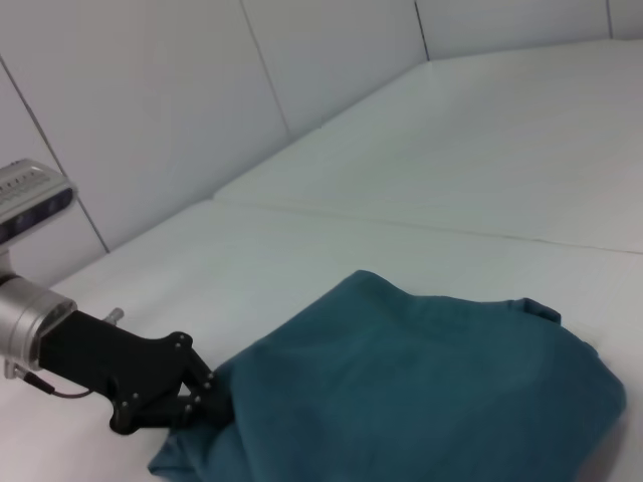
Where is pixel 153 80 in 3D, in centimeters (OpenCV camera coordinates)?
(-26.7, -25.0, 94.0)

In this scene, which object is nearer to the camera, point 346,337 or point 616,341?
point 616,341

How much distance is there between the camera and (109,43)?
890 mm

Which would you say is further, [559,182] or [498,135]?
[498,135]

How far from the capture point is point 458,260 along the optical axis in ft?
1.857

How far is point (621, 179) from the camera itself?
23.40 inches

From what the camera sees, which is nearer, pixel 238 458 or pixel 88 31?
pixel 238 458

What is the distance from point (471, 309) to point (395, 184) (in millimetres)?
352

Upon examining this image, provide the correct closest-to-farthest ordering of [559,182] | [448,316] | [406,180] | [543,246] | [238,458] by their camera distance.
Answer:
[238,458] < [448,316] < [543,246] < [559,182] < [406,180]

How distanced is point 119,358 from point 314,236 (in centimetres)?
32.9

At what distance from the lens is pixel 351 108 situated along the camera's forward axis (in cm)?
119.1

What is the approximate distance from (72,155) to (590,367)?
762 mm

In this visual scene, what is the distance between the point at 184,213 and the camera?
97.0cm

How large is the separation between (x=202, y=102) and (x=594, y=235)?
2.227ft

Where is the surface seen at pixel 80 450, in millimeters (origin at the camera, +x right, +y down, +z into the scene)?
(-204, 172, 509)

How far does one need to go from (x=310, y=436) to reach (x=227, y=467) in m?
0.058

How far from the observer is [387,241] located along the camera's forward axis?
64.8 cm

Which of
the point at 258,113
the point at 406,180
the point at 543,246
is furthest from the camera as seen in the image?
the point at 258,113

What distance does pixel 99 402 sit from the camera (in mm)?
565

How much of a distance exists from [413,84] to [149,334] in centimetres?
76.0

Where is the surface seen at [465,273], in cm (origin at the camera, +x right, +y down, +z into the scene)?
(12.3, 2.7, 54.3)

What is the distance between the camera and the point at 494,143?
0.788m

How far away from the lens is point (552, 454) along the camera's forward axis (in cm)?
32.9
